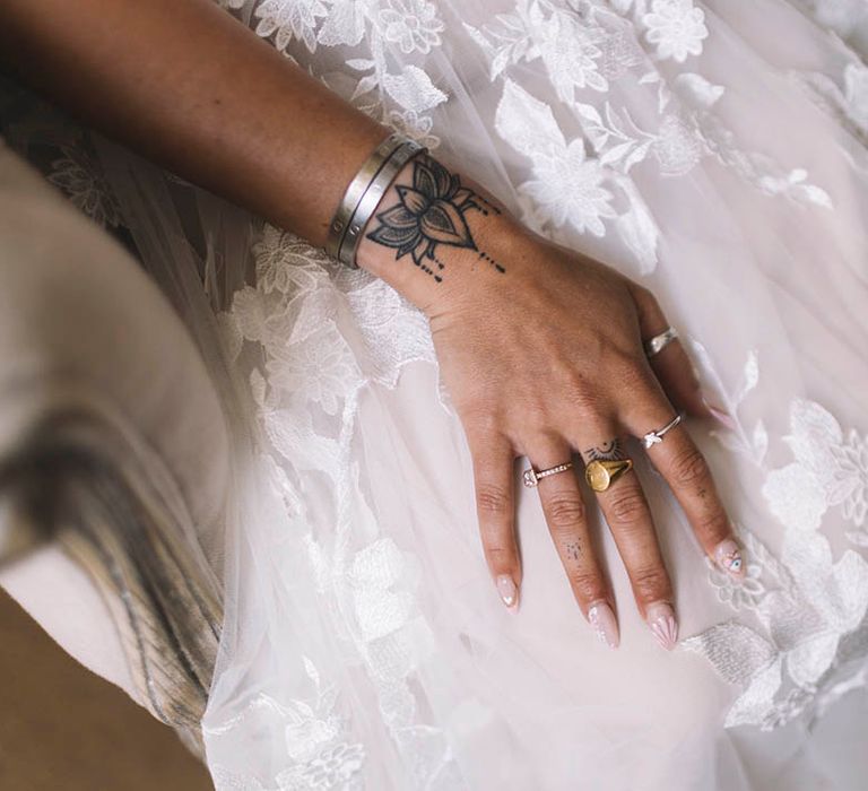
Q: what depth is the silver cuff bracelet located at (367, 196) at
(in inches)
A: I'd estimate 21 inches.
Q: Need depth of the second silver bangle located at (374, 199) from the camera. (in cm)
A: 53 centimeters or so.
